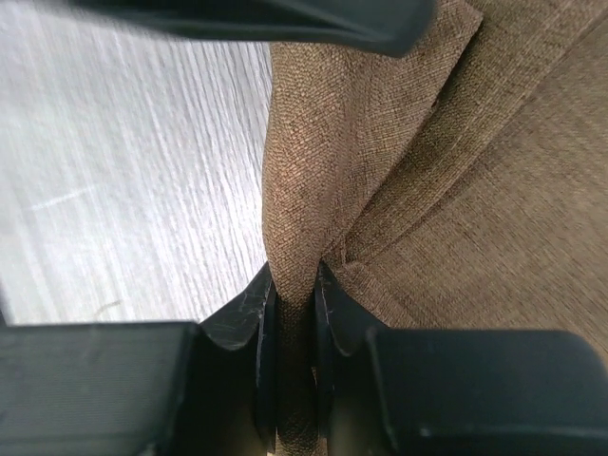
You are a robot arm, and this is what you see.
Question: At what distance from the camera does the point at (264, 288) appear? I need it in cm. Tell me briefly.
Answer: Estimated at 11 centimetres.

Question: Is the point at (427, 91) nearer the camera than the point at (382, 253) is?
Answer: yes

Question: Measure the point at (72, 19) to the point at (264, 288), straight line. I need it in cm. Tell me briefly.
Answer: Around 15 centimetres, point to point.

Question: Which one's nearer, the point at (293, 351) or the point at (72, 19)? Answer in a sentence.
Answer: The point at (293, 351) sits closer.

Question: Depth of the point at (100, 180) minus depth of the point at (341, 149)? I need it in cm. Tell me briefly.
Answer: Approximately 6 centimetres.

